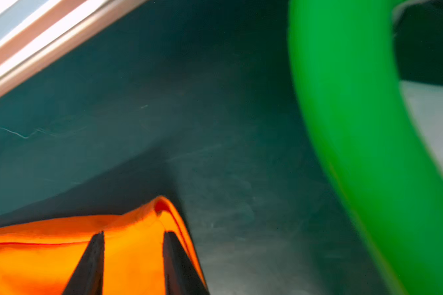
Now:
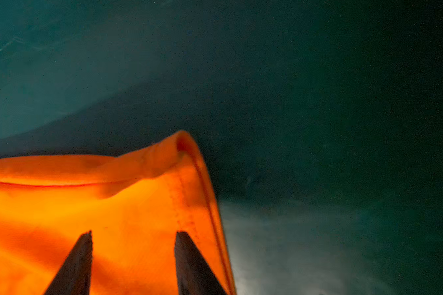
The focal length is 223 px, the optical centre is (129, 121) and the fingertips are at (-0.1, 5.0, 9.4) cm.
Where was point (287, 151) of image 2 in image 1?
[232, 203]
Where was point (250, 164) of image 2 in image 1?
[210, 214]
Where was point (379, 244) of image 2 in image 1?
[299, 263]
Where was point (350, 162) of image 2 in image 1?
[271, 207]
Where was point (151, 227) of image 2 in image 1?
[148, 269]
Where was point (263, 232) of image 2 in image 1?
[227, 264]
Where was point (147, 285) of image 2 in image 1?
out of view
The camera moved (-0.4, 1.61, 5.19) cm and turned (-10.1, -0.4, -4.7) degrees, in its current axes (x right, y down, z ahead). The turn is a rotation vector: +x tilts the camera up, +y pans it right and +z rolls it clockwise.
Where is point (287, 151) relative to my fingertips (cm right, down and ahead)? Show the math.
Same point in image 1: (232, 203)
Lens distortion: small
Without the rotation = (232, 203) rotated by (10.1, 0.4, 4.7) degrees = (224, 169)
Disparity in x = 224 - 287 = -63 px
Pixels from centre = 224 - 129 = 95 px
Depth = (focal length * move right - pixels from centre * move ahead) / disparity = (223 * (-0.4) - 95 * 5.19) / (-63) = (-89.2 - 493.05) / (-63) = -582.25 / (-63) = 9.2 cm
Right of the camera = (x - centre x) * depth / focal length = (287 - 129) * 9.2 / 223 = 6.5 cm
Down from the camera = (y - centre y) * depth / focal length = (151 - 121) * 9.2 / 223 = 1.2 cm
Offset = (right, down, depth) - fingertips = (6.5, 1.2, 9.2) - (-0.1, 5.0, 9.4) = (6.6, -3.8, -0.2) cm
Is that point where the fingertips would close? no
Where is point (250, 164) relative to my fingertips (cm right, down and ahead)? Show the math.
Same point in image 1: (210, 214)
Lens distortion: small
Without the rotation = (210, 214) rotated by (10.1, 0.4, 4.7) degrees = (201, 177)
Disparity in x = 201 - 250 = -49 px
Pixels from centre = 201 - 129 = 72 px
Depth = (focal length * move right - pixels from centre * move ahead) / disparity = (223 * (-0.4) - 72 * 5.19) / (-49) = (-89.2 - 373.68) / (-49) = -462.88 / (-49) = 9.4 cm
Right of the camera = (x - centre x) * depth / focal length = (250 - 129) * 9.4 / 223 = 5.1 cm
Down from the camera = (y - centre y) * depth / focal length = (164 - 121) * 9.4 / 223 = 1.8 cm
Offset = (right, down, depth) - fingertips = (5.1, 1.8, 9.4) - (-0.1, 5.0, 9.4) = (5.2, -3.2, 0.0) cm
Is that point where the fingertips would close? no
